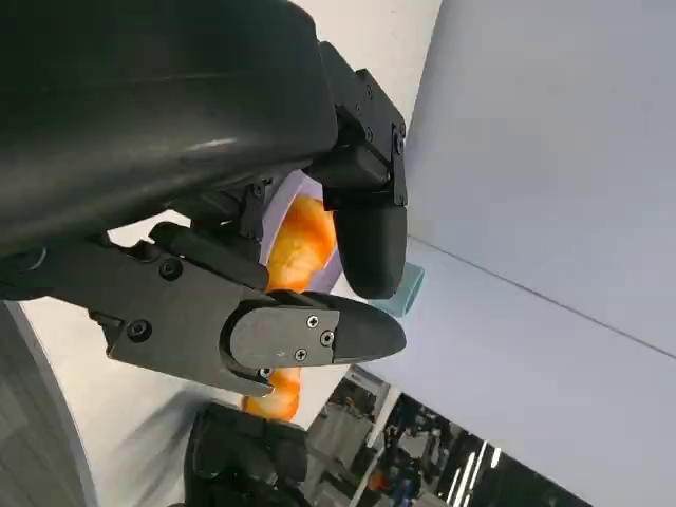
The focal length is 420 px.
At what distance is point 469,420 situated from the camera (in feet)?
2.72

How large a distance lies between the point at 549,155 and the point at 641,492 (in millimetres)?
634

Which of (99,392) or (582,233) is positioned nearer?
(99,392)

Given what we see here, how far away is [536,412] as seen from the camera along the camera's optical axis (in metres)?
0.73

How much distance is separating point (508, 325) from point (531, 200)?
0.22 meters

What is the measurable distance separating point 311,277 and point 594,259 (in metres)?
0.41

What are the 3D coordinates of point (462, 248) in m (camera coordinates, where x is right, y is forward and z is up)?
(0.183, 0.643, 0.010)

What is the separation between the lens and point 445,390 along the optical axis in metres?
0.82

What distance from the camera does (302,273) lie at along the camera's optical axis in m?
0.34

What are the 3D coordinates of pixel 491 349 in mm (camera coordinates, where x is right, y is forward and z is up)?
(253, 710, -161)

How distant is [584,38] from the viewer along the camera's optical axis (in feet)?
1.41

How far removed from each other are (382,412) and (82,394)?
1241 millimetres

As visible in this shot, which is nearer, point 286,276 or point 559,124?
point 286,276

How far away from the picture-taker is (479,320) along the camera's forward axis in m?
0.69

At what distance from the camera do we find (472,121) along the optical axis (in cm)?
53.1

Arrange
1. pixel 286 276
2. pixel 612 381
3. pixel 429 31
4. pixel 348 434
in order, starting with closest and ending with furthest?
1. pixel 286 276
2. pixel 429 31
3. pixel 612 381
4. pixel 348 434

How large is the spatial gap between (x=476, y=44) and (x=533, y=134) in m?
0.13

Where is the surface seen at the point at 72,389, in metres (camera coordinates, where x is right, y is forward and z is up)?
(-0.151, 0.229, -0.075)

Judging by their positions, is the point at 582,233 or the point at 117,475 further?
the point at 582,233

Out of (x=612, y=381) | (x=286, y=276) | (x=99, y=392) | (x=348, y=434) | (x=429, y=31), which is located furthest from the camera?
(x=348, y=434)

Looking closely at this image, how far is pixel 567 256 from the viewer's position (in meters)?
0.57

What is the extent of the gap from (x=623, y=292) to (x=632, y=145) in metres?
0.21

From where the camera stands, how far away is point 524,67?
470 mm
